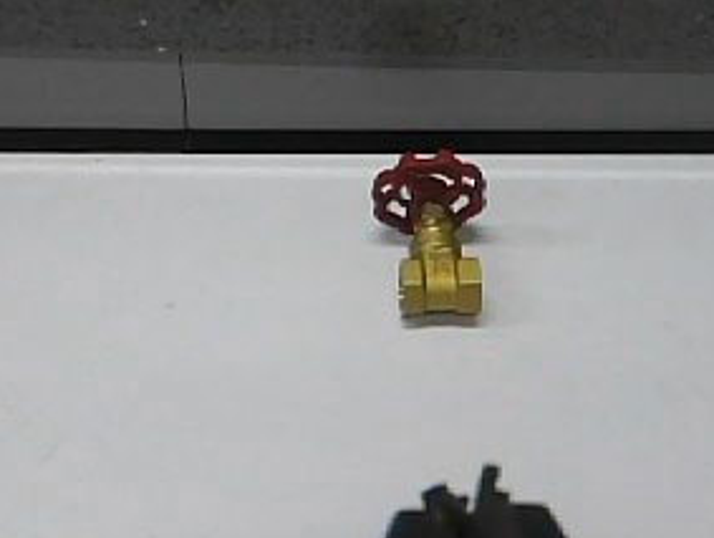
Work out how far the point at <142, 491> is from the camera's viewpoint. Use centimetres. 45.3 cm.
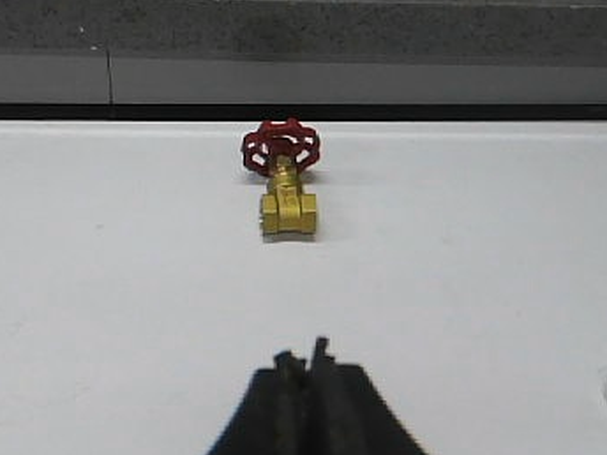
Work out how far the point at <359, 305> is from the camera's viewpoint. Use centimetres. 49.0 cm.
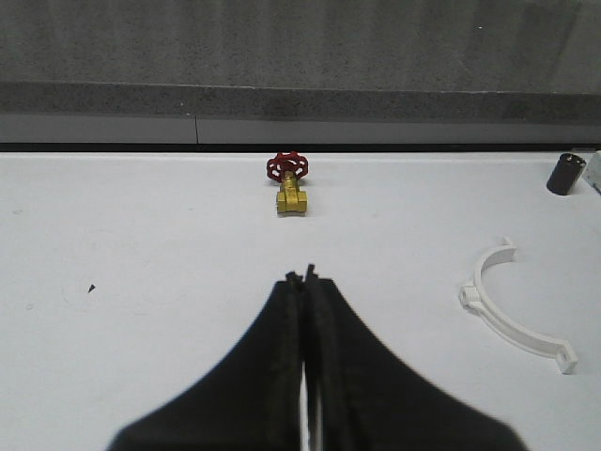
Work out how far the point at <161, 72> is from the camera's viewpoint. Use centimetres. 57.7 cm.
